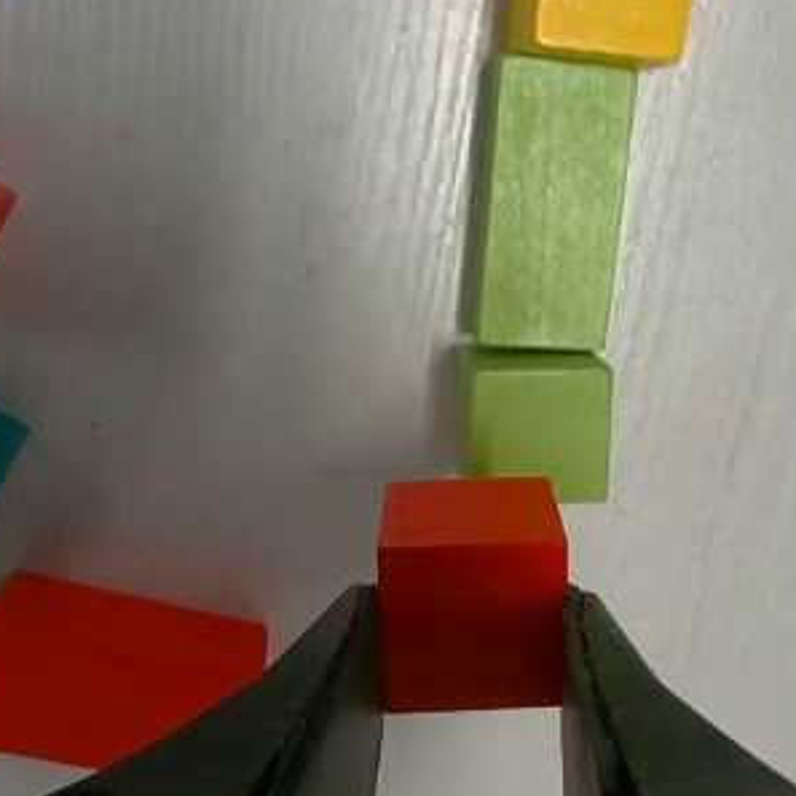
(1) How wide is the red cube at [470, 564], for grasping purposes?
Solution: About 2.5 centimetres
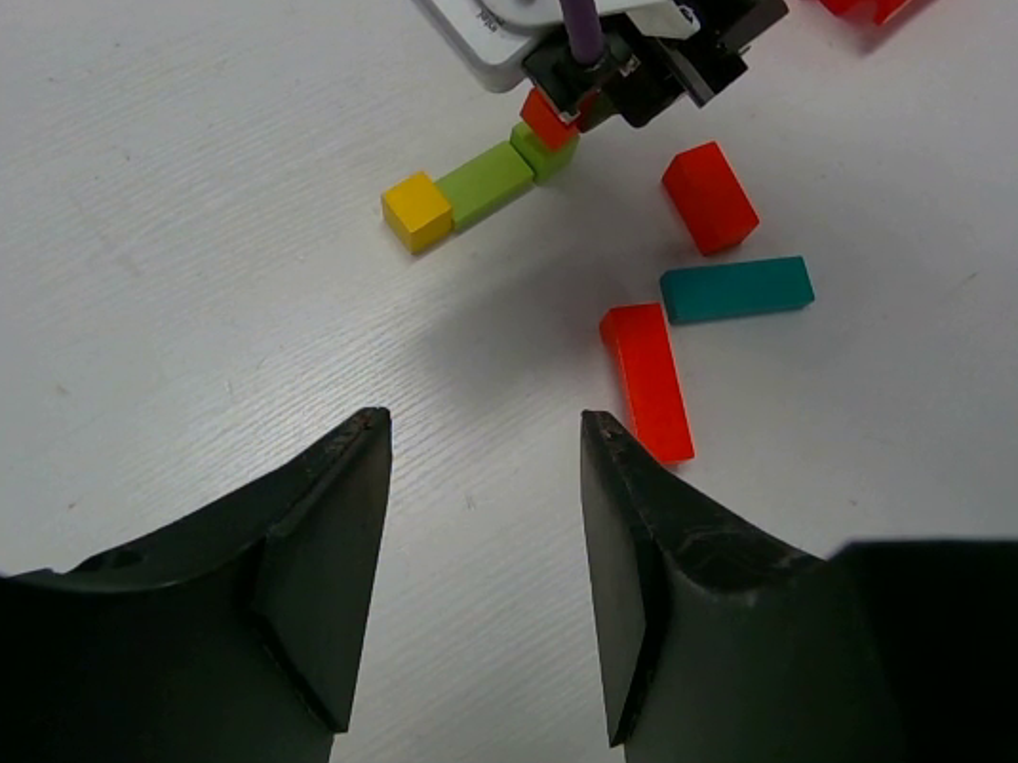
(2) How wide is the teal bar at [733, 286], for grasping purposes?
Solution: About 2.8 centimetres
